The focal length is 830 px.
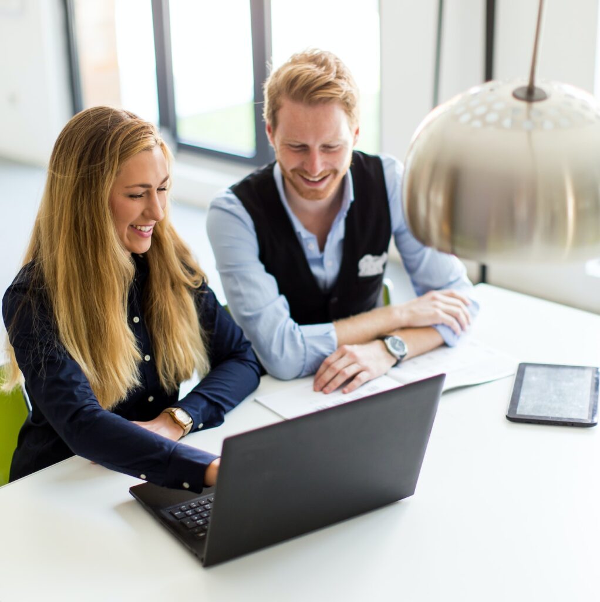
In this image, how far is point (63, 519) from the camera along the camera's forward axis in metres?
1.39

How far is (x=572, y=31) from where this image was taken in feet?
9.20

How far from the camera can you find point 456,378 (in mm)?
1866

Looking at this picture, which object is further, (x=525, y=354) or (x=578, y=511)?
(x=525, y=354)

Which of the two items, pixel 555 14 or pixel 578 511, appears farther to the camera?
pixel 555 14

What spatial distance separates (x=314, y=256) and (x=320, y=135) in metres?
0.35

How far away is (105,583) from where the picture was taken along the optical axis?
4.05ft

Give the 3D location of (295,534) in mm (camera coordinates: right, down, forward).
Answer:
(-8, 376, 1343)

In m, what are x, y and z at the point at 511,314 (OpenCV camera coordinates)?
(0.57, 0.04, 2.23)

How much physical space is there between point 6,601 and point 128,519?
0.80ft

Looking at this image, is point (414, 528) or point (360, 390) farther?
point (360, 390)

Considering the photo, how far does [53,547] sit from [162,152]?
826 mm

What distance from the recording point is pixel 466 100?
0.97 meters

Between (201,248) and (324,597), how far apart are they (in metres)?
3.25

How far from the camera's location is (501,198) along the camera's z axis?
899 mm

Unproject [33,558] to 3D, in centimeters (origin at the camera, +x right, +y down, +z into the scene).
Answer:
(-41, 40, 129)

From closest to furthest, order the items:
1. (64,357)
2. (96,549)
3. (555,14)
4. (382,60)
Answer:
(96,549)
(64,357)
(555,14)
(382,60)

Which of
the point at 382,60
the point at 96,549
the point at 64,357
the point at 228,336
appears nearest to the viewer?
the point at 96,549

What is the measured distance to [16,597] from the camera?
1.21 m

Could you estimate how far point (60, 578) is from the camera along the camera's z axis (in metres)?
1.24

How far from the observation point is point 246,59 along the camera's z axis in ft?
16.6

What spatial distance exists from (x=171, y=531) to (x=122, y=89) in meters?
4.86

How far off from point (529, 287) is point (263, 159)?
6.51 feet
